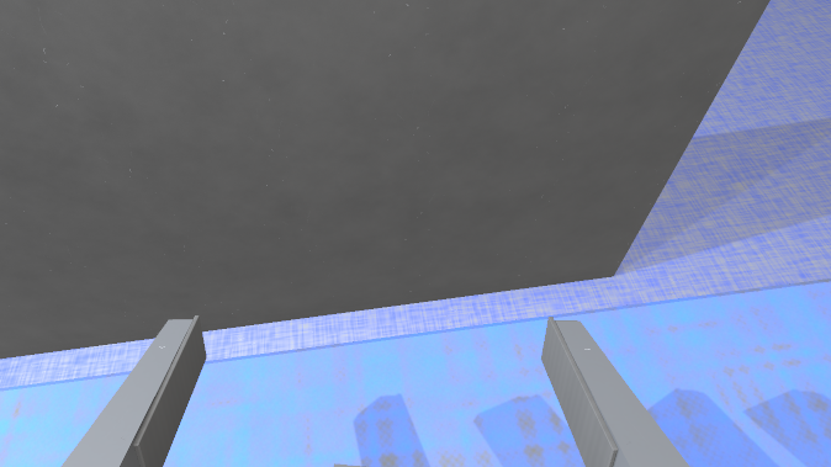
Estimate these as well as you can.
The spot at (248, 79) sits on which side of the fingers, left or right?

left

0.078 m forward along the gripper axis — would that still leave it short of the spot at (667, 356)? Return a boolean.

false

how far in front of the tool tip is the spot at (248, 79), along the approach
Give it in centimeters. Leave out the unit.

39.6

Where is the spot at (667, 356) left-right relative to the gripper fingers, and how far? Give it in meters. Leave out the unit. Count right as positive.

0.099

